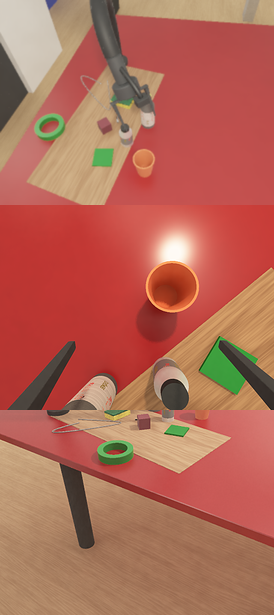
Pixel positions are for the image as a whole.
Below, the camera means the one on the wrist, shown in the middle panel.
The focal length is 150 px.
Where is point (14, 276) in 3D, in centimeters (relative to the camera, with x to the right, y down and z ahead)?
(-24.0, -6.1, 30.3)

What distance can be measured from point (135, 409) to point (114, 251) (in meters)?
0.28

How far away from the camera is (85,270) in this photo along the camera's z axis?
0.962 ft

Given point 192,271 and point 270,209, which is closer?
point 192,271

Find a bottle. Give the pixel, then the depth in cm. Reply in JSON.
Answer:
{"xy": [170, 384], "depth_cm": 17.2}

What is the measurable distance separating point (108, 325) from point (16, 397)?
21.5 cm

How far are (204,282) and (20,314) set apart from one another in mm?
348

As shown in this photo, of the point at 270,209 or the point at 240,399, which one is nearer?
the point at 240,399

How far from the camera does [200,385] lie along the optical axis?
259 millimetres

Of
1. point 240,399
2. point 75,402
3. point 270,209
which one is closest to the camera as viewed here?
point 75,402

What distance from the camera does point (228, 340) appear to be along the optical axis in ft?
0.86

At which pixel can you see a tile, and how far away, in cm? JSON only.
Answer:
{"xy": [224, 367], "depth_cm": 25.3}

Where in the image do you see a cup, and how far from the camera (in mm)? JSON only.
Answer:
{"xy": [172, 286], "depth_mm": 273}

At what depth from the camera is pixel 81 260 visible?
296 millimetres

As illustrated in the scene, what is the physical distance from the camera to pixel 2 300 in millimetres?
300

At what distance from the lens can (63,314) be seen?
0.946ft

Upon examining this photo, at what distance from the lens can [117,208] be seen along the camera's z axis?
11.79 inches

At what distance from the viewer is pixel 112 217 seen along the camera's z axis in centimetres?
29.9

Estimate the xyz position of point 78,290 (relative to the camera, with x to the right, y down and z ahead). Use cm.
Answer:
(-11.0, -3.3, 29.1)

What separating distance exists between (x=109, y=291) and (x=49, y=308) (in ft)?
0.39
